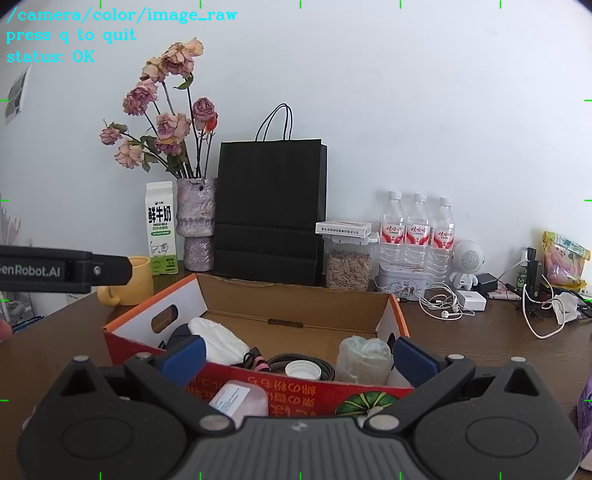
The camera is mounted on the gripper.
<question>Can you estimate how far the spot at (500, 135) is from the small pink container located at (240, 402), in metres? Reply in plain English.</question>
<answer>Measured point to point, the small pink container located at (240, 402) and the spot at (500, 135) are 0.803 meters apart.</answer>
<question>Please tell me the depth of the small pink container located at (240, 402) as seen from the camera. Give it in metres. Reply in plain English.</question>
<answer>The small pink container located at (240, 402) is at a depth of 0.191 meters.</answer>
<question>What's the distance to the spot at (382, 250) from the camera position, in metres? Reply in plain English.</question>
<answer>The range from the camera to the spot at (382, 250) is 0.645 meters.</answer>
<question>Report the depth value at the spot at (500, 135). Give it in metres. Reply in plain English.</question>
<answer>The estimated depth of the spot at (500, 135) from the camera is 0.579 meters.</answer>
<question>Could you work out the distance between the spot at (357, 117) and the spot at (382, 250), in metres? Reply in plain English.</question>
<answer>Measured point to point, the spot at (357, 117) and the spot at (382, 250) are 0.336 meters apart.</answer>
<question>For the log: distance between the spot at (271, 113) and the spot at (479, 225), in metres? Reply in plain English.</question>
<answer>The 3D distance between the spot at (271, 113) and the spot at (479, 225) comes to 0.592 meters.</answer>
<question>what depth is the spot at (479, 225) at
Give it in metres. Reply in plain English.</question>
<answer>In camera coordinates, the spot at (479, 225) has a depth of 0.632 meters.</answer>
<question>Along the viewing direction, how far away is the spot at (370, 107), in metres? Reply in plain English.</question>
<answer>The camera sees the spot at (370, 107) at a depth of 0.656 meters.</answer>
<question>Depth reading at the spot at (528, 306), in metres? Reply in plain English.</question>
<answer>In camera coordinates, the spot at (528, 306) has a depth of 0.510 meters.</answer>
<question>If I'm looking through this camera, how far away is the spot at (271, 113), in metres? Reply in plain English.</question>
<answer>The spot at (271, 113) sits 0.666 meters from the camera.</answer>
